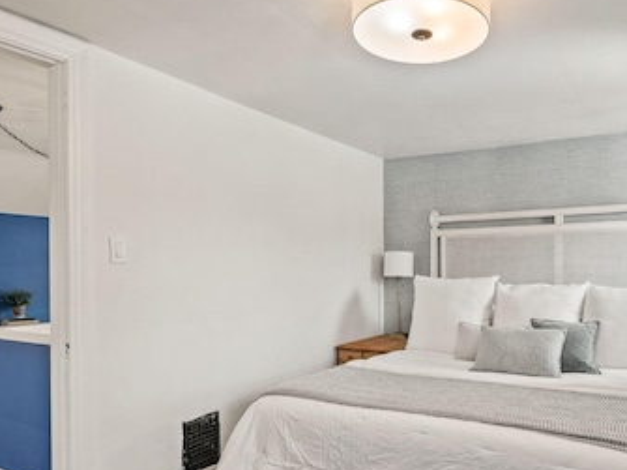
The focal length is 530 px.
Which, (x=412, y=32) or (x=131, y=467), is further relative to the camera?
(x=131, y=467)

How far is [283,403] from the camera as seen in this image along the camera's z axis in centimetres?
250

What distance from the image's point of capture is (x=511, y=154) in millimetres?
4141

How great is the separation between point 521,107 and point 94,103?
2.36m

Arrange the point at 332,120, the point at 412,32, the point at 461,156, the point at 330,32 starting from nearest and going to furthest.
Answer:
the point at 412,32 → the point at 330,32 → the point at 332,120 → the point at 461,156

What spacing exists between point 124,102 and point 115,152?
0.88 ft

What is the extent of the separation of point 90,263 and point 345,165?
2289 mm

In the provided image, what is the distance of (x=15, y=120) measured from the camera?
13.8 feet

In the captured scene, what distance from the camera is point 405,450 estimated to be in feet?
6.70

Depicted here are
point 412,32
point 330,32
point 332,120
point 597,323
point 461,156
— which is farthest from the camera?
point 461,156

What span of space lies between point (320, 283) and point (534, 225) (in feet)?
5.70

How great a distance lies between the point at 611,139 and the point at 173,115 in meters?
2.99

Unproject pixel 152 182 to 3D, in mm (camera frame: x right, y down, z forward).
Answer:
(-813, -260, 3000)

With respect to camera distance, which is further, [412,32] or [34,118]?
[34,118]

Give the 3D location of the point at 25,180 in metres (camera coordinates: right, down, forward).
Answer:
(-2.61, -0.47, 5.53)

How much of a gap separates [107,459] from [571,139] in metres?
3.67

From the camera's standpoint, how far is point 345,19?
228 centimetres

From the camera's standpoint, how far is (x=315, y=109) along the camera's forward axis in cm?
352

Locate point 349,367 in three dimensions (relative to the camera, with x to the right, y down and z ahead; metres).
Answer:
(0.22, 0.78, 3.04)

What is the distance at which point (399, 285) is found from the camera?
4.74m

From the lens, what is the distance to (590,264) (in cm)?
365

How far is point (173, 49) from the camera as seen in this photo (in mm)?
2743

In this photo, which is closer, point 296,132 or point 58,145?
point 58,145
